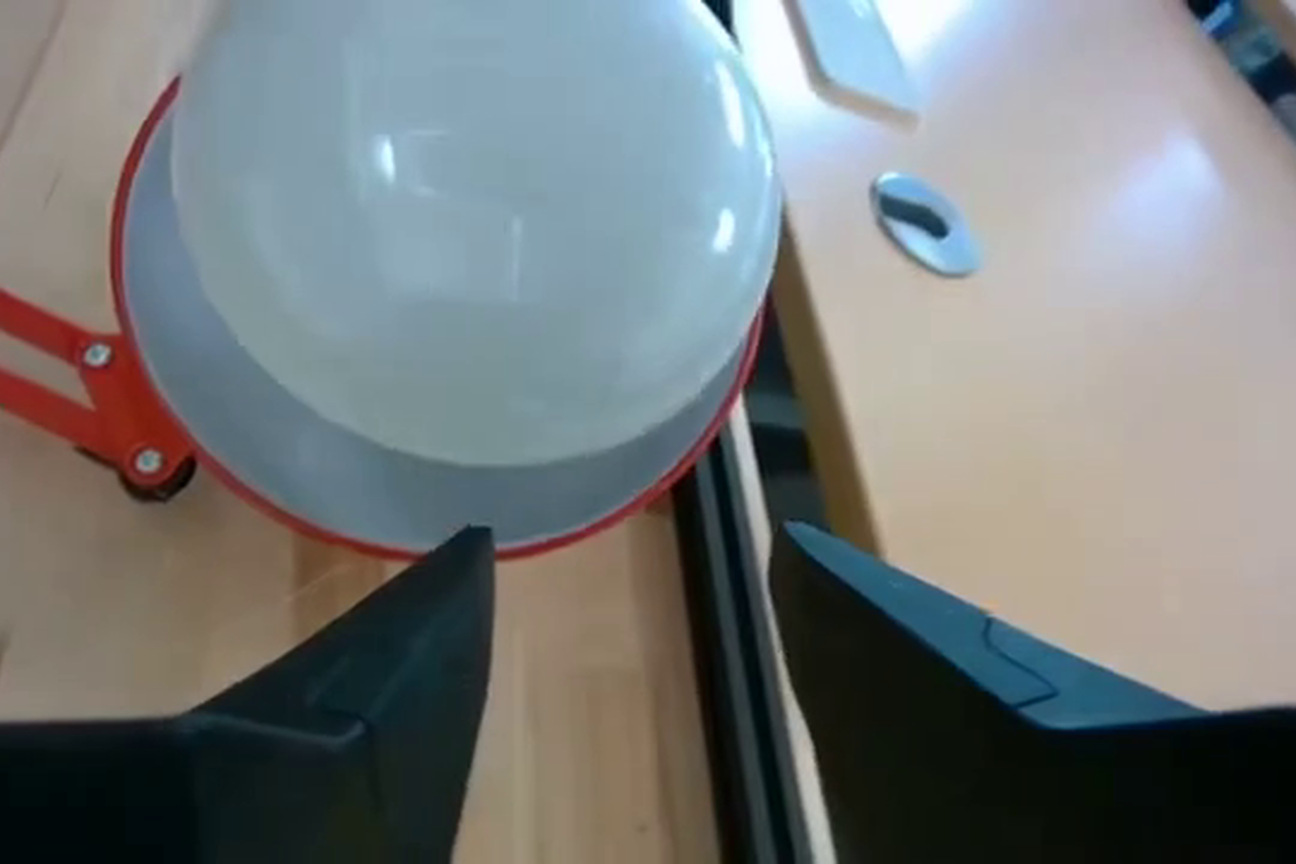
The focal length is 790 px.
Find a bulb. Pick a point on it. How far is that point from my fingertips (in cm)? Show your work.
Where the fingertips would meet: pixel (658, 567), depth ≈ 10.9 cm
Bulb: pixel (476, 183), depth ≈ 11.4 cm
Forward = object depth − fingertip depth = 11.4 − 10.9 = 0.5 cm
Right of the fingertips ≈ -2.6 cm
Down from the fingertips ≈ -5.5 cm
Straight-line distance = √(forward² + right² + down²) = √(0.5² + (-2.6)² + (-5.5)²) = 6.1 cm
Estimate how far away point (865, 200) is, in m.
0.441
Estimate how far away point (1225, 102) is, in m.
0.828
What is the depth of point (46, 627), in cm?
20.2
